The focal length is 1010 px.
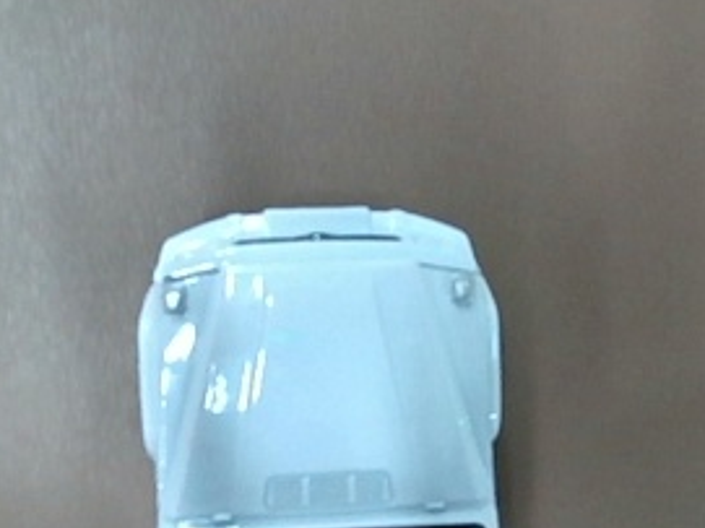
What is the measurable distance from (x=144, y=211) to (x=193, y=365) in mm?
36

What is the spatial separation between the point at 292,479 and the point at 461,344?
1.18 inches

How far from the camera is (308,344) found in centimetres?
13.6

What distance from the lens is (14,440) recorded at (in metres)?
0.163

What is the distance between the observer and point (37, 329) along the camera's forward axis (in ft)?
0.532

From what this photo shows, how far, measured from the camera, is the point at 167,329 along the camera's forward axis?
0.452 feet

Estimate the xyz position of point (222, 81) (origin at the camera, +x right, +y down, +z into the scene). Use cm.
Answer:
(-2.0, -2.8, 16.1)

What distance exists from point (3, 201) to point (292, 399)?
60mm

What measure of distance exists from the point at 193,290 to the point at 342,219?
0.073 feet

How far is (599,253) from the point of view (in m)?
0.165

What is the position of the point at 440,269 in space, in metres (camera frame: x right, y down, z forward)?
(0.012, 0.001, 0.141)

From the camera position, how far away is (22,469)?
0.163 metres

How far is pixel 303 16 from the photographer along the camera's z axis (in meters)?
0.160

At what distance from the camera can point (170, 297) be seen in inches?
5.42

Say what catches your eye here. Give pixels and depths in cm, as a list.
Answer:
- jeep (318, 435): 13.4 cm
